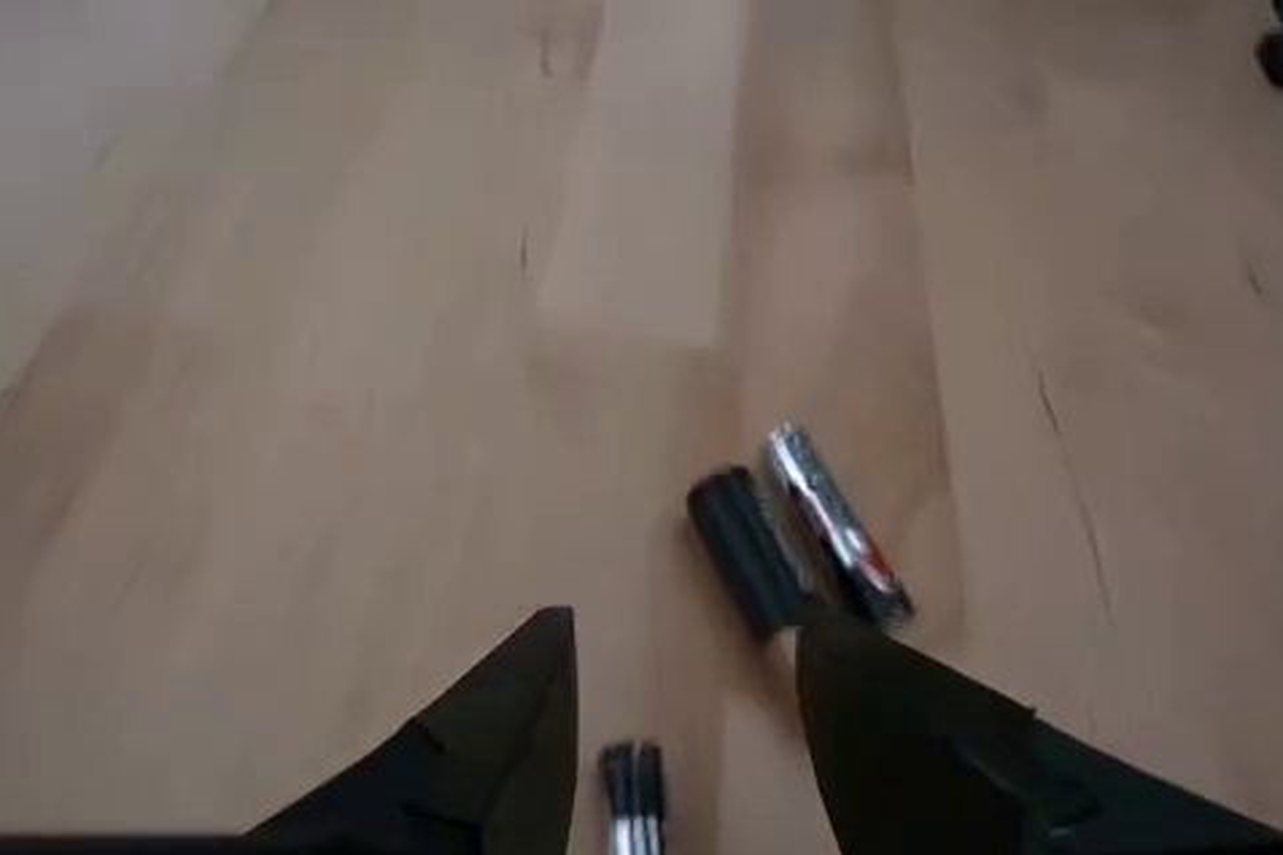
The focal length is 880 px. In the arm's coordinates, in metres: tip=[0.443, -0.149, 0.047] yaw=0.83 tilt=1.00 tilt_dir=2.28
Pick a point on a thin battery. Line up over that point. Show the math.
Thin battery: pixel (634, 850)
Going straight down, the gripper lands at: (628, 755)
Gap right in the picture ≈ 0.000 m
Gap up in the picture ≈ -0.015 m
Picture right, in the arm's axes = (cos(yaw), sin(yaw)) = (cos(0.83), sin(0.83)) = (0.675, 0.738)
Picture up, in the arm's axes = (-sin(yaw), cos(yaw)) = (-0.738, 0.675)
Move = gap right · picture right + gap up · picture up = 0.000 · (0.675, 0.738) + (-0.015) · (-0.738, 0.675) = (0.011, -0.010) m
New position = tip + move = (0.443, -0.149) + (0.011, -0.010) = (0.454, -0.159) m
Distance to move = √(0.011² + (-0.010)²) = 0.015 m
Lined up already (within 0.02 m)? 0.015 < 0.02, so yes
